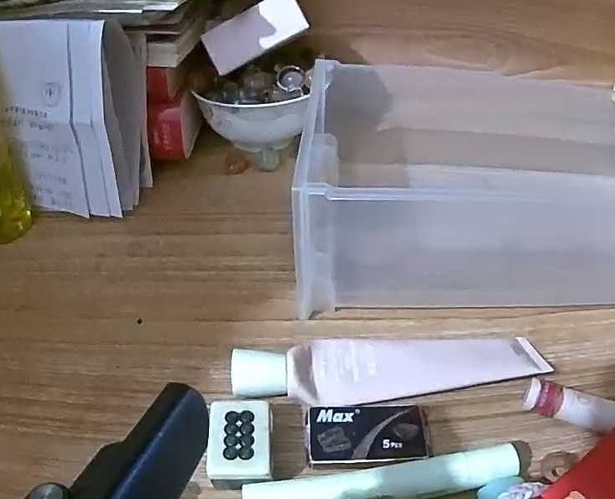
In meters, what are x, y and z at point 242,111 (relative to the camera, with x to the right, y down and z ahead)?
(-0.046, -0.093, 0.343)

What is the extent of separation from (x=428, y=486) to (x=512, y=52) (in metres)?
0.384

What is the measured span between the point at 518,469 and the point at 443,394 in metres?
0.054

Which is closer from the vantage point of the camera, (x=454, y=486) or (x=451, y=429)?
(x=454, y=486)

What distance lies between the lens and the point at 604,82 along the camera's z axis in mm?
423

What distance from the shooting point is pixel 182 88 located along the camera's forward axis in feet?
1.160

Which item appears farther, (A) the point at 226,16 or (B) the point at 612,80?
(B) the point at 612,80

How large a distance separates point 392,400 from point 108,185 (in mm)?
218

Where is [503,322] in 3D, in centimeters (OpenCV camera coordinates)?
(10.2, 3.9, 25.5)

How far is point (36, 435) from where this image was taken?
0.207 meters

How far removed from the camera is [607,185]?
1.174 ft

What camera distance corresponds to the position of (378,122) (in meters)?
0.359

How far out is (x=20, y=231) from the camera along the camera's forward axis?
1.052 ft

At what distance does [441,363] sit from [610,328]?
106mm

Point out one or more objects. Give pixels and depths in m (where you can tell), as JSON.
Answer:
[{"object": "mahjong tile", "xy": [240, 439], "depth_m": 0.191}, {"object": "black Max box", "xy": [368, 434], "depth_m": 0.201}, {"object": "pale green stick", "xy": [381, 485]}, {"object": "bowl", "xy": [255, 111], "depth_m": 0.343}, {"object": "empty clear plastic bin", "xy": [507, 237]}, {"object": "pink tube", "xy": [398, 367], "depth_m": 0.224}]

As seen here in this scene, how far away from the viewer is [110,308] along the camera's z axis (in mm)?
270

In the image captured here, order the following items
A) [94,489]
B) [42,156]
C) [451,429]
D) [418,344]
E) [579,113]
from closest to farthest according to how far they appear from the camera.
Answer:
[94,489]
[451,429]
[418,344]
[42,156]
[579,113]

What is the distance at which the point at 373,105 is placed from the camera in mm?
350
